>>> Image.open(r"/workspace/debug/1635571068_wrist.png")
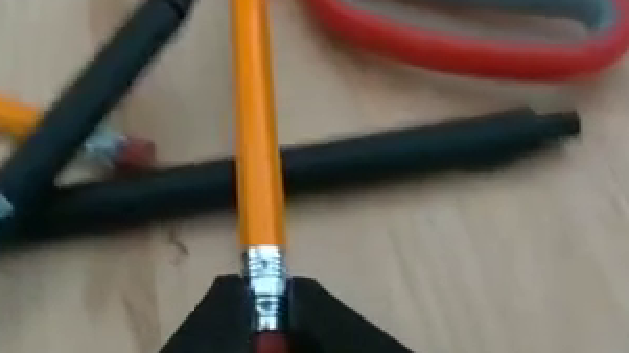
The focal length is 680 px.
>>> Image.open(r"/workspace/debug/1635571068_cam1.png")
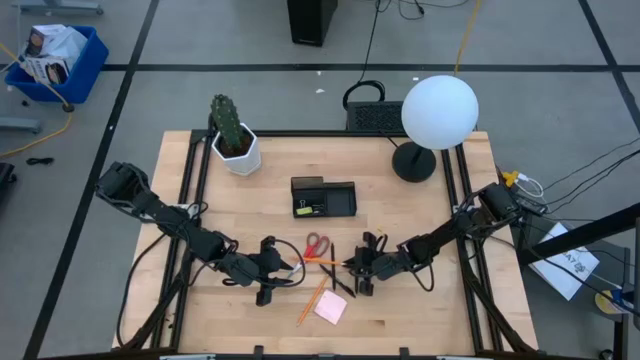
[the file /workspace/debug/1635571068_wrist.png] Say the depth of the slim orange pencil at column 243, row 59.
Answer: 13.0 centimeters from the camera.
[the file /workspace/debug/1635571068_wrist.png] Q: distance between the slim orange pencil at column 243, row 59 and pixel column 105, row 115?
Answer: About 2.9 centimeters, straight-line.
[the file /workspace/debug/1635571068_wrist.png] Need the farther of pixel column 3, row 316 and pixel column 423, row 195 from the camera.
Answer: It's pixel column 423, row 195.
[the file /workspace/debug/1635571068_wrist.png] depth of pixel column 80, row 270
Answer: Pixel column 80, row 270 sits about 12.3 centimeters away.
